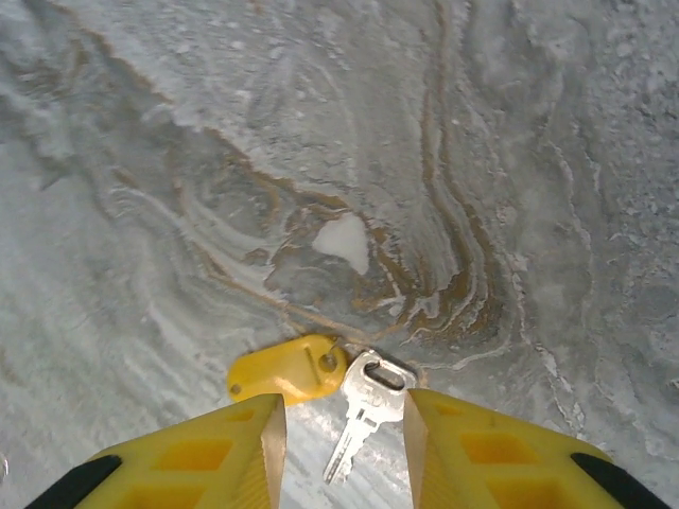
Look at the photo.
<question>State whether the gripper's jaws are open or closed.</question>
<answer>The gripper's jaws are open, with a gap between them.</answer>
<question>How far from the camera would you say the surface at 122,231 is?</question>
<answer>Around 6.6 in.</answer>
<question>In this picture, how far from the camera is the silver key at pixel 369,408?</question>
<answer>Around 5.7 in.</answer>
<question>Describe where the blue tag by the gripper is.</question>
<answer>The tag is yellow, not blue, and it lies just beyond the left gripper finger.</answer>
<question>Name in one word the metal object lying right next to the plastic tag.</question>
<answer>Key</answer>
